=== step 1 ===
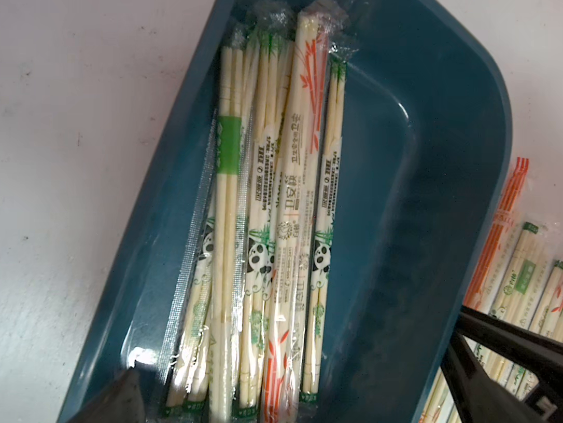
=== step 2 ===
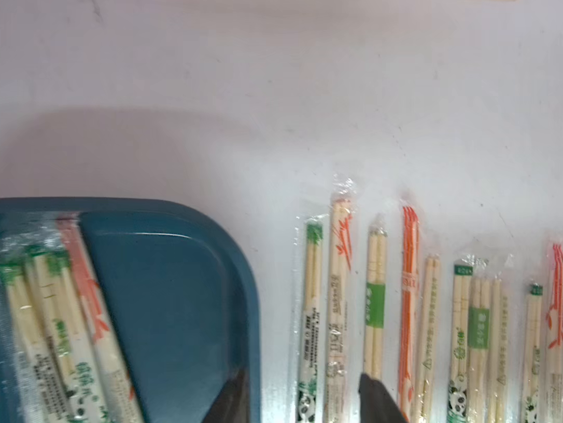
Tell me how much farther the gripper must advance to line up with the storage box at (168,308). 10.0 centimeters.
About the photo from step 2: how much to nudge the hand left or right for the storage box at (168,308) Estimate: 8.0 centimeters to the left.
